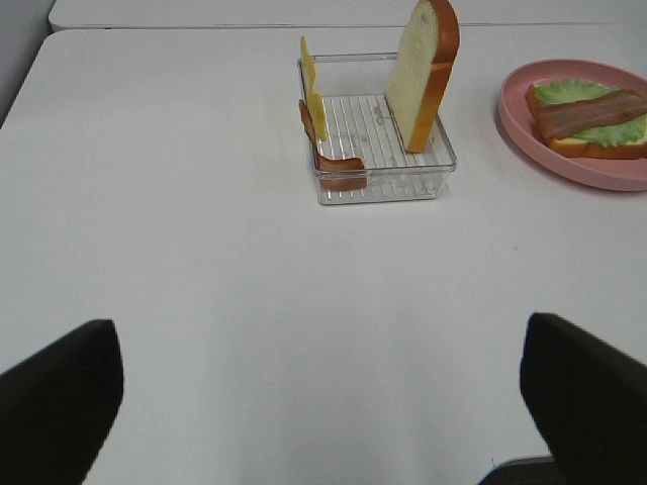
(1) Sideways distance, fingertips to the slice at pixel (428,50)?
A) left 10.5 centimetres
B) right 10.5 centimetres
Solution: B) right 10.5 centimetres
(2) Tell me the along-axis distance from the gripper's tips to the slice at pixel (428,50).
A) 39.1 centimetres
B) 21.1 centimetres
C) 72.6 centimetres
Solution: A) 39.1 centimetres
